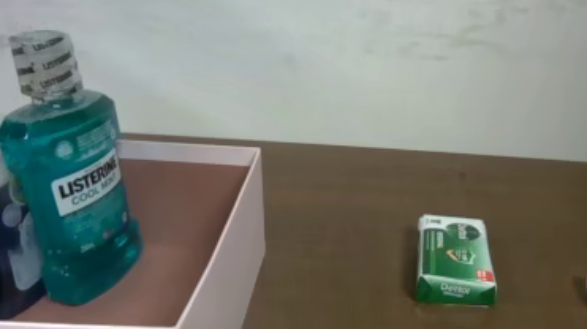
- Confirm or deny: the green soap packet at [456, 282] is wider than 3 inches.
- no
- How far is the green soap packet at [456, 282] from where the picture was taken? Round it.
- approximately 37 centimetres
